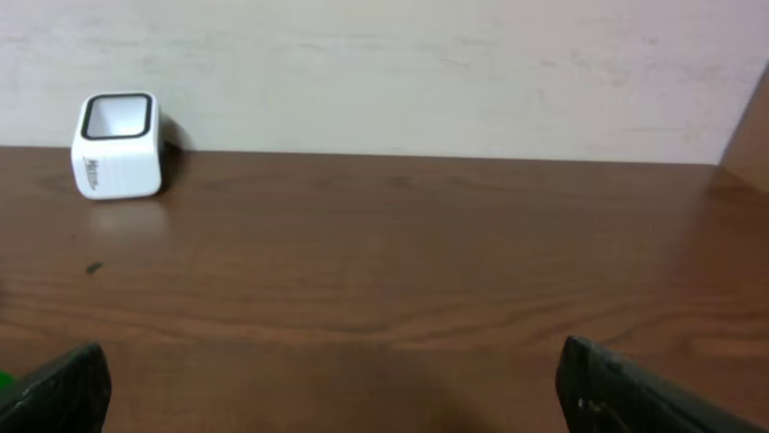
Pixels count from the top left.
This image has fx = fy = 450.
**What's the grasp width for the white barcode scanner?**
9.0 cm

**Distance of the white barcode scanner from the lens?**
47.7 cm

